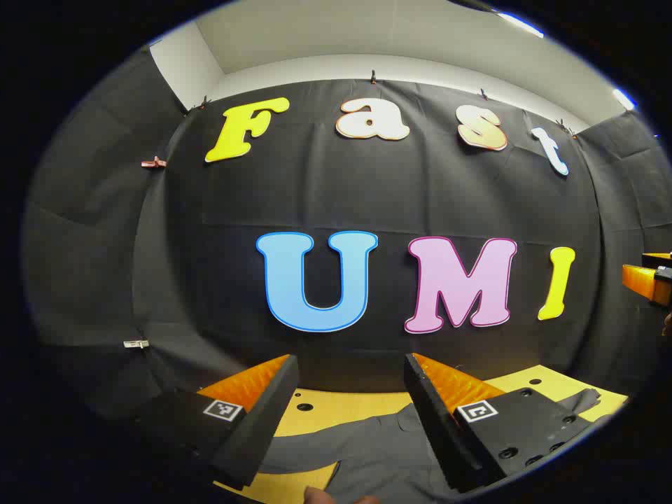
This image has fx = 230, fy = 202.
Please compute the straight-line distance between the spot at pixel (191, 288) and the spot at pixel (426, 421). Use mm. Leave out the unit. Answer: 764
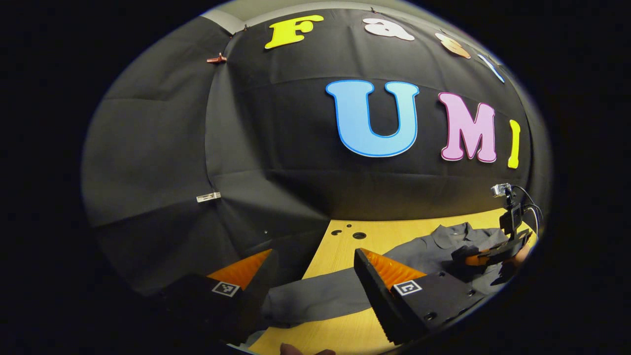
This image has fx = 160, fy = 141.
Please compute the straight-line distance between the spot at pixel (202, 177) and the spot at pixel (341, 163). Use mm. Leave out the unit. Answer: 501
